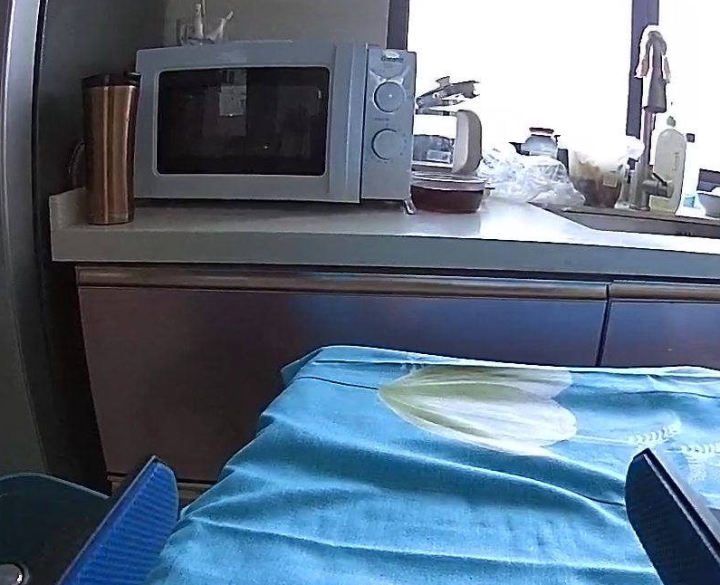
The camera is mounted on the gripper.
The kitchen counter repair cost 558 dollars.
(1) Is the spot at (573, 36) less than 70 centimetres away from where the picture was taken?
Solution: No
(2) how far the microwave @ (273, 123) from the spot at (151, 373)
A rough figure will do.
Solution: 41 centimetres
(3) The spot at (46, 448) and the tumbler @ (111, 148): distance? A rough figure will do.
Solution: 41 centimetres
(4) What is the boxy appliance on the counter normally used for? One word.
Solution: Heating
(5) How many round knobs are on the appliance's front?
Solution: Two knobs
(6) If you measured from the camera, would the microwave @ (273, 123) or the spot at (366, 310) be closer?
Solution: The spot at (366, 310)
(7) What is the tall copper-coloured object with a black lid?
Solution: It is a tumbler.
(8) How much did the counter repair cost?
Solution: The counter repair cost 558 dollars.
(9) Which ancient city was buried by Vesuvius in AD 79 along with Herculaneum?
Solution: Pompeii
